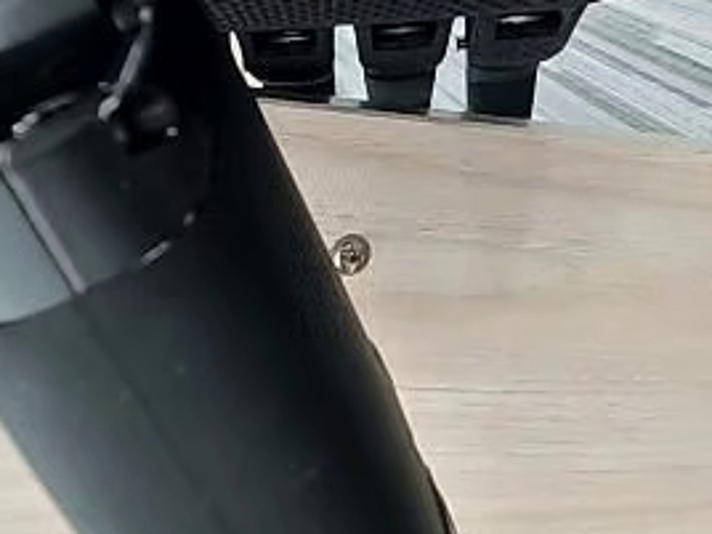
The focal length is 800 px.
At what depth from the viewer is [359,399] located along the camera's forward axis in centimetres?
7.1

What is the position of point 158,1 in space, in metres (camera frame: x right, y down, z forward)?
(-0.015, -0.020, 0.058)

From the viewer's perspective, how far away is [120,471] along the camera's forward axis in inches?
2.53

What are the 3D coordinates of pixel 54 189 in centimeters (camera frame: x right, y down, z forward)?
(-2.1, -0.5, 5.3)

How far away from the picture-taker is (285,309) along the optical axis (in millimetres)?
65

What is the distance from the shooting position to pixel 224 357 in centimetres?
6.2

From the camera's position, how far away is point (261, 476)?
6.6 cm

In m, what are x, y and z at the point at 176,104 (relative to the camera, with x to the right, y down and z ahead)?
(-0.013, -0.012, 0.056)

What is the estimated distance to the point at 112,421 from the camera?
0.202 ft

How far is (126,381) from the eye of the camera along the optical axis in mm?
60

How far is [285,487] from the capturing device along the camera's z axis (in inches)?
2.63

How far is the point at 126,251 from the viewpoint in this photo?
0.185 ft
